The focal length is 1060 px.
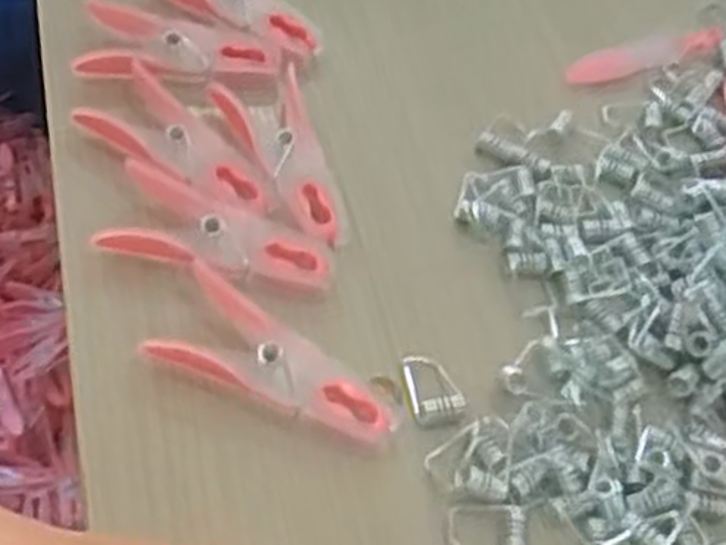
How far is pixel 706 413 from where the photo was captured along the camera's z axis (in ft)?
1.170

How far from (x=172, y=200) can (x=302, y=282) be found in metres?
0.052

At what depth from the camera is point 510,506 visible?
0.322 metres

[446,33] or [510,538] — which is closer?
[510,538]

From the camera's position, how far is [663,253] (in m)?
0.388

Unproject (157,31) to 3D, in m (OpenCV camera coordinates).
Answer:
(-0.078, -0.092, 0.395)

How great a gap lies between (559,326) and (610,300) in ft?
0.072

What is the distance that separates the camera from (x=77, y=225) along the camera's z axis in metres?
0.353

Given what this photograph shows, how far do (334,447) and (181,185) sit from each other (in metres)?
0.103

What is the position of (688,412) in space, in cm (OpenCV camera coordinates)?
(10.0, 4.3, 35.5)

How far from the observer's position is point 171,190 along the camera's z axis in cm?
35.7

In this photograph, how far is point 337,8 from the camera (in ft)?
1.514

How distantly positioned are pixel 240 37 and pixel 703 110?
0.187m

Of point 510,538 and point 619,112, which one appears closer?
point 510,538

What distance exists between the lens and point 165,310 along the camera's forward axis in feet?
1.113

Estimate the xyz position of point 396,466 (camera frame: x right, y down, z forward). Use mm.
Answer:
(9, 57, 325)

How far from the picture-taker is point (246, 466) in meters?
0.315

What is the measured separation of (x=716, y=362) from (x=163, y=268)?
0.178 metres

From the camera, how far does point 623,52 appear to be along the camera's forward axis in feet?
1.485

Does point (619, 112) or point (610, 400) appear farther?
point (619, 112)

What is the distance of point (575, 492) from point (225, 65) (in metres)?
0.197
